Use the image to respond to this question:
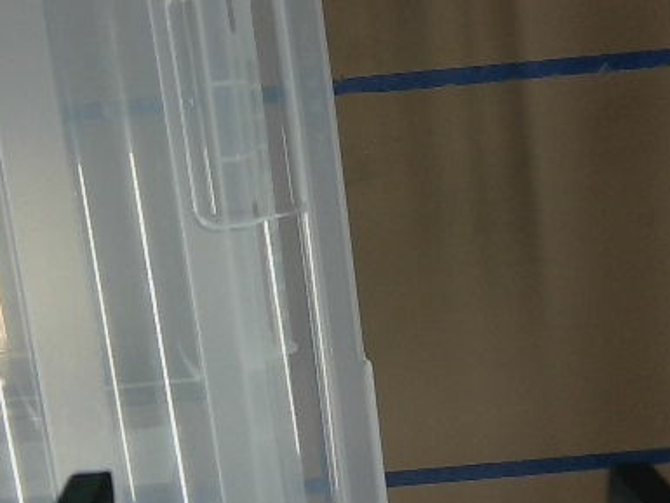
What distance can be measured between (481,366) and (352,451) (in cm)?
20.7

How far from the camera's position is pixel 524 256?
488 millimetres

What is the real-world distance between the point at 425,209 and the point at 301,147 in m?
0.204

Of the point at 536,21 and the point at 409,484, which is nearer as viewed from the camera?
the point at 536,21

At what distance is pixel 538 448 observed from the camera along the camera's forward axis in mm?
514

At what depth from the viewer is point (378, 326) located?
0.493m

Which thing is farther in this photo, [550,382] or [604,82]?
[550,382]

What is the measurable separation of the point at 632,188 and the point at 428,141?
12.3 centimetres

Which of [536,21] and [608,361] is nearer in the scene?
[536,21]

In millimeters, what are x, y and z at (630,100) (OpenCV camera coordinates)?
(171, -88, 472)

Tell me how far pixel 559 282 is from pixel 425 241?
84 mm

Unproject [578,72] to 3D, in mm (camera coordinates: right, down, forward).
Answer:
(140, -103, 468)

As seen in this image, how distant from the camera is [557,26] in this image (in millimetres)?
462

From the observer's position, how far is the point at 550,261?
49.0 cm

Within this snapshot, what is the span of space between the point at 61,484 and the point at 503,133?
31.1 cm

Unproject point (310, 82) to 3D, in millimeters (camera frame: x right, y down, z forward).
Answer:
(-9, -59, 281)

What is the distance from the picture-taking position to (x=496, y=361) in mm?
501

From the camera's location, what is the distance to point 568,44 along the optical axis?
1.522 ft

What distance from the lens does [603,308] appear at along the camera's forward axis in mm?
497

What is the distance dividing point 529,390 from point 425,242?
113 millimetres

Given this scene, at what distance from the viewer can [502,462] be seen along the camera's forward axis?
20.25 inches
